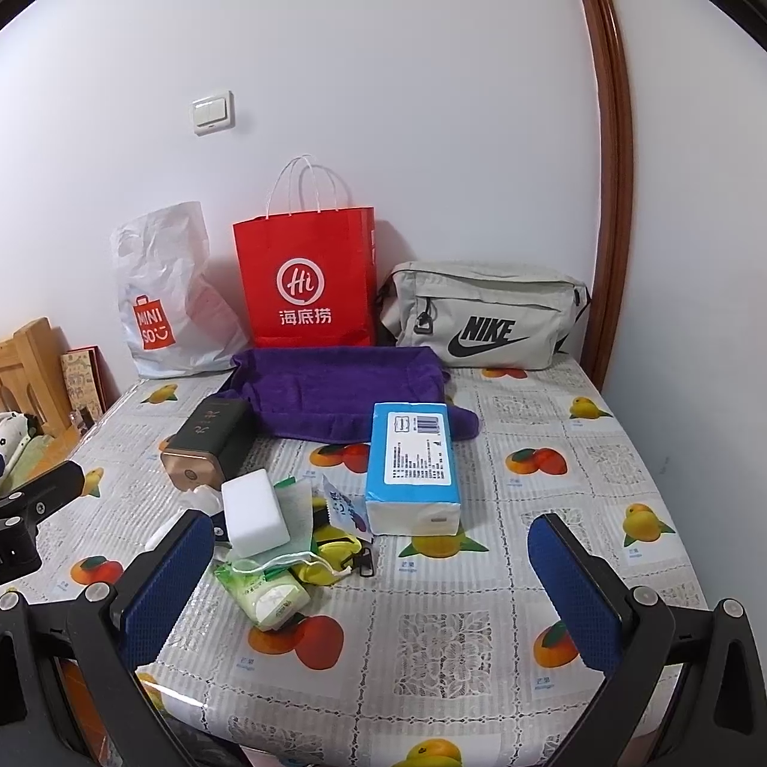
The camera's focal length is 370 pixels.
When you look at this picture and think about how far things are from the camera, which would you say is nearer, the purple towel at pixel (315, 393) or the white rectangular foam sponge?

the white rectangular foam sponge

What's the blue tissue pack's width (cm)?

roughly 8.6cm

